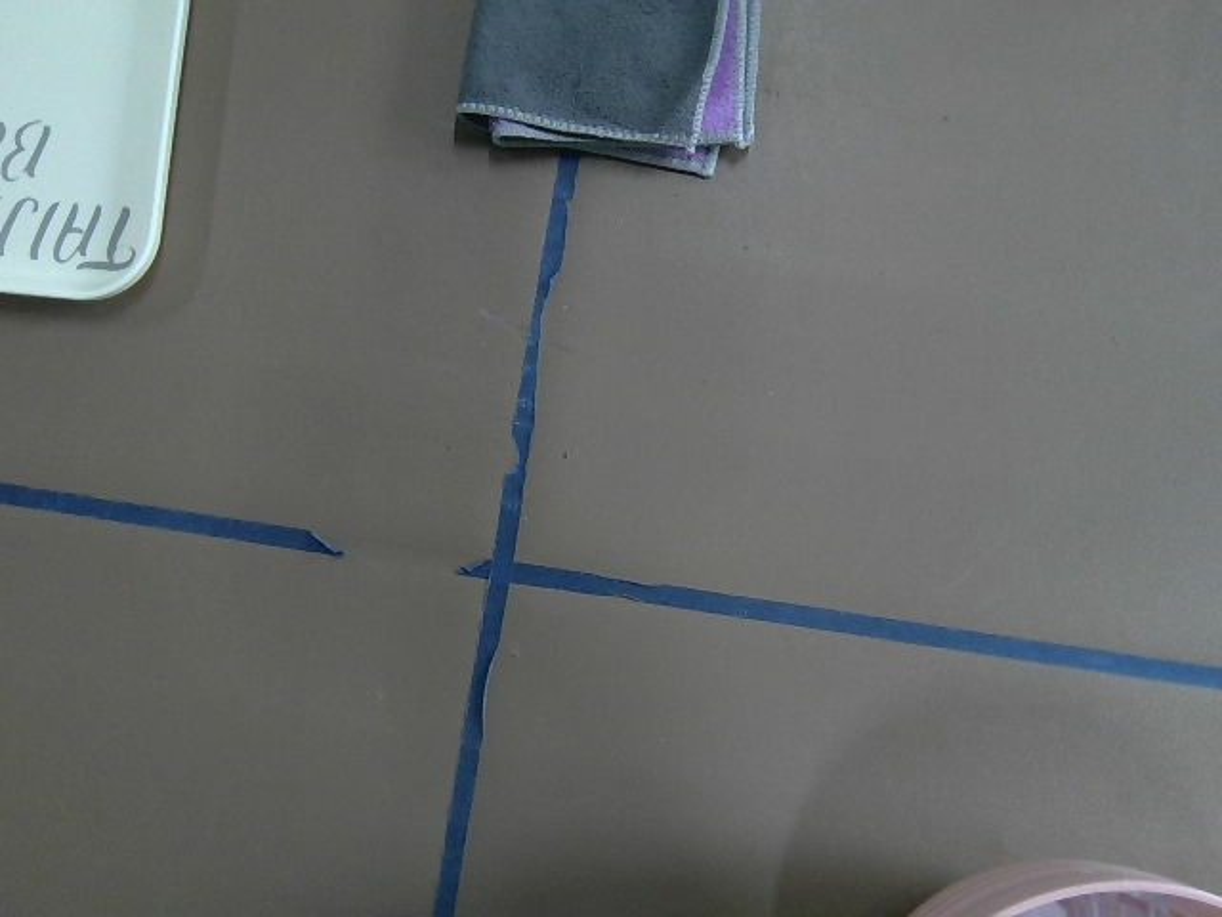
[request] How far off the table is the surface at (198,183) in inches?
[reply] 0.0in.
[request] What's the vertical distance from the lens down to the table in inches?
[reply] 16.3in.
